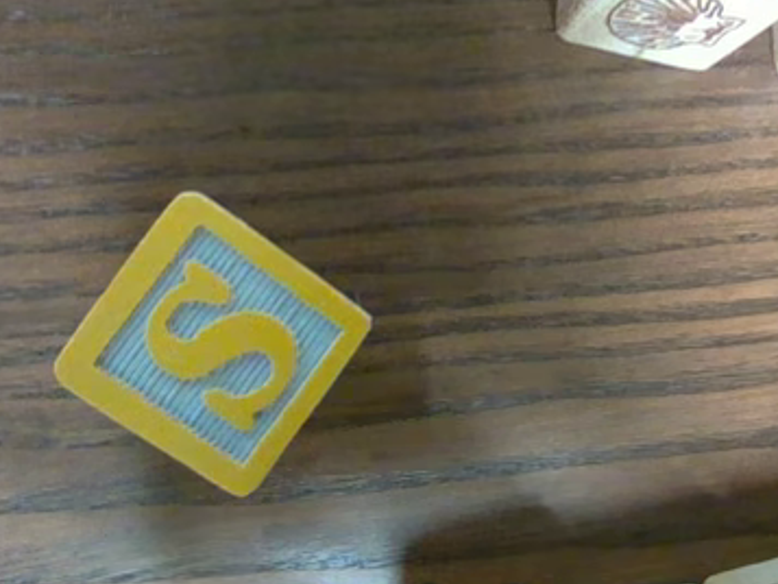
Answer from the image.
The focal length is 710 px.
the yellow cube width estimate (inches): 1.2
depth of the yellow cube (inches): 3.6
